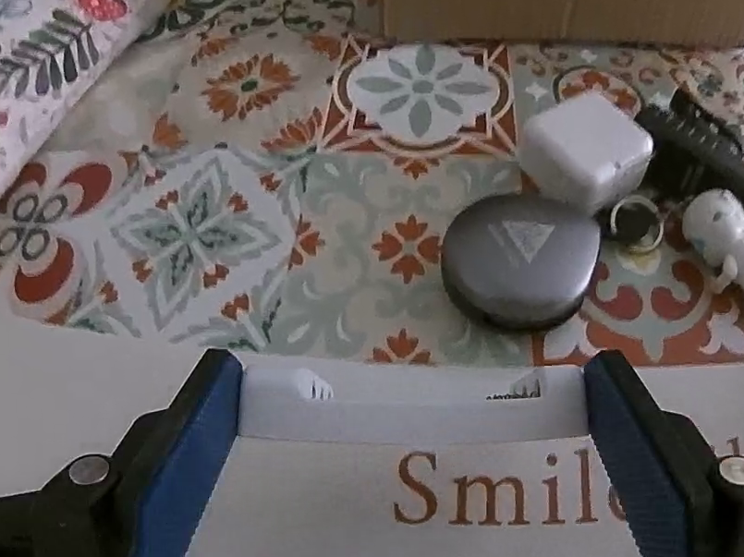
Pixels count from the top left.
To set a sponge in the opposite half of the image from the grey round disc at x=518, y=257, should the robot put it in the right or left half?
left
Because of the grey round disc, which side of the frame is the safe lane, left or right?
left
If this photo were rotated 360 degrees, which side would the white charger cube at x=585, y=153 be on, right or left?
right
